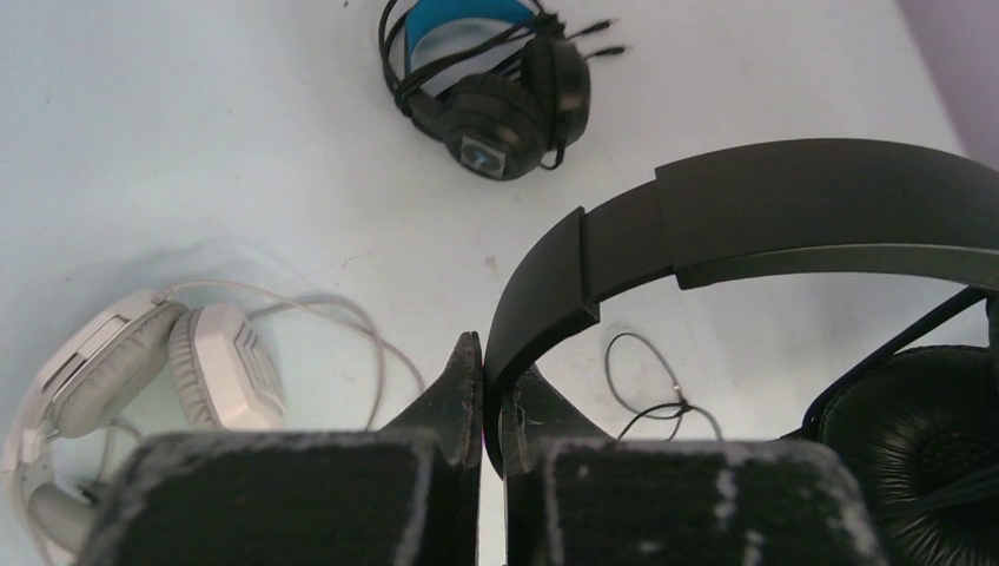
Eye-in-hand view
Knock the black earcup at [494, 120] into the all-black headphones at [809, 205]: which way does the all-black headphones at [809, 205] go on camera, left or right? right
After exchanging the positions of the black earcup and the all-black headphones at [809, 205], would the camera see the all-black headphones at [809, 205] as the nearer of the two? no
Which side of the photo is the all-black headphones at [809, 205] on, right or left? right
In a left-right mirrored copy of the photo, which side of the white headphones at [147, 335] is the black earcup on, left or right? left
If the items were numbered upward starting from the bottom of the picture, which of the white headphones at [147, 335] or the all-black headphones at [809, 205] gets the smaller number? the white headphones
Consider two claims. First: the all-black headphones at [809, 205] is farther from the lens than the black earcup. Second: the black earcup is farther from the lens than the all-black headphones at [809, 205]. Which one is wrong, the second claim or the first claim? the first claim
